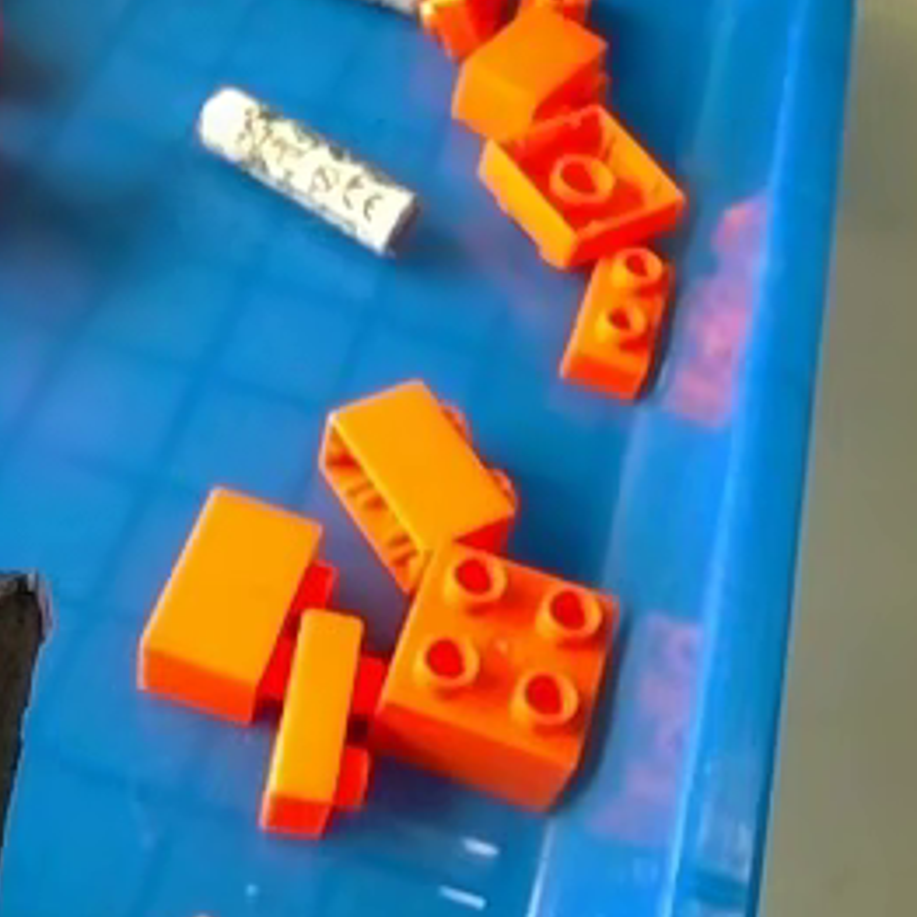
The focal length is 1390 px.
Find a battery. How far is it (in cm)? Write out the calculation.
Location: (260, 141)
Opposite edges: (205, 109), (403, 228)
Apparent size = sqrt((403 - 205)^2 + (228 - 109)^2) = 231 px
Real size: about 4.5 cm
Depth = focal length * real size / apparent size = 1390 * 4.5 / 231 = 27.1 cm
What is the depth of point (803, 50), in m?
0.239
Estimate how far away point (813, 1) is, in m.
0.248
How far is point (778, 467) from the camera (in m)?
0.185
